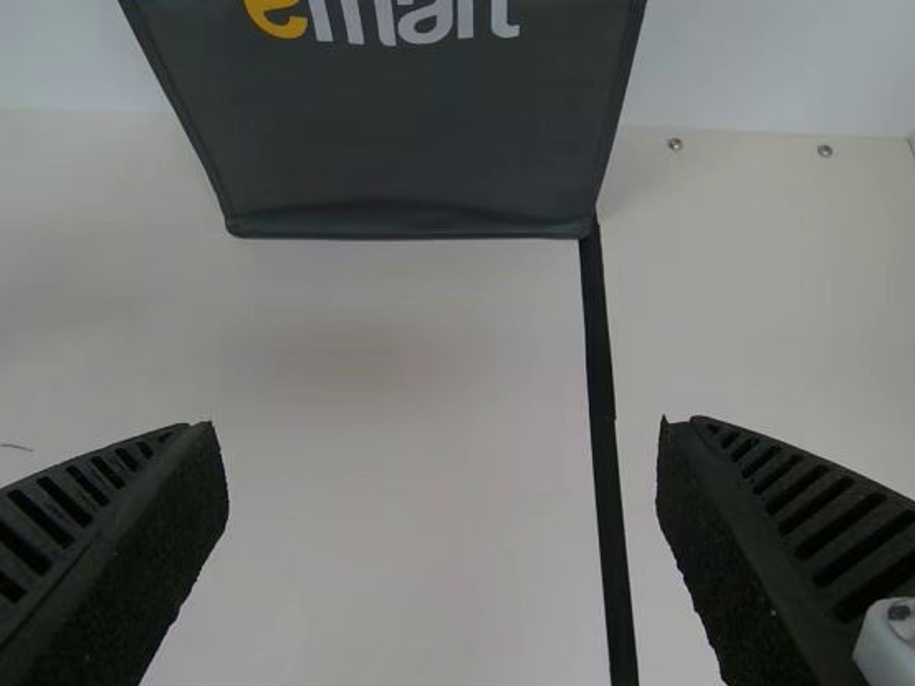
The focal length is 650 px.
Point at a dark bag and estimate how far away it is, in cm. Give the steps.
Location: (338, 116)
Endpoints: (181, 119), (616, 119)
Size in the image = 616 - 181 = 435 px
Physical size ~ 28.8 cm
Depth = focal length * physical size / size in the image = 650 * 28.8 / 435 = 43.0 cm
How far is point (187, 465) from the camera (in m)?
0.102
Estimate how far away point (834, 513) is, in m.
0.083
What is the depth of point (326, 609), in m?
0.408
